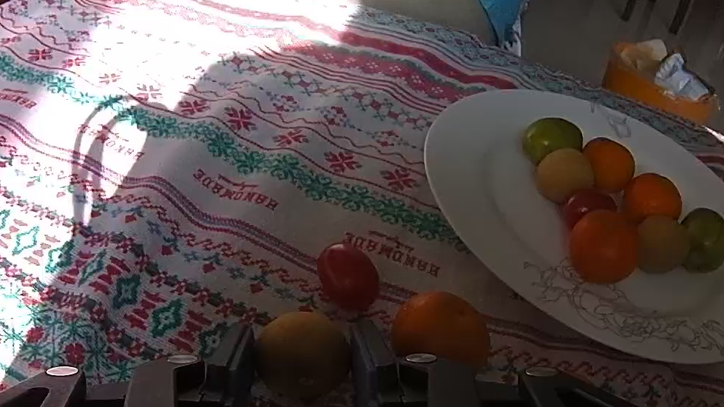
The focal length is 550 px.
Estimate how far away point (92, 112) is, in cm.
25.8
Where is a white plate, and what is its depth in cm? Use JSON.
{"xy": [677, 317], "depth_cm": 19.2}
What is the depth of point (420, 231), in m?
0.23
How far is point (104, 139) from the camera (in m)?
0.24
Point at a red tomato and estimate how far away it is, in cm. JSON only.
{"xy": [348, 274], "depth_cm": 19.0}
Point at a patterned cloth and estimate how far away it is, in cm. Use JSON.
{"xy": [122, 163], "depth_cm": 23.2}
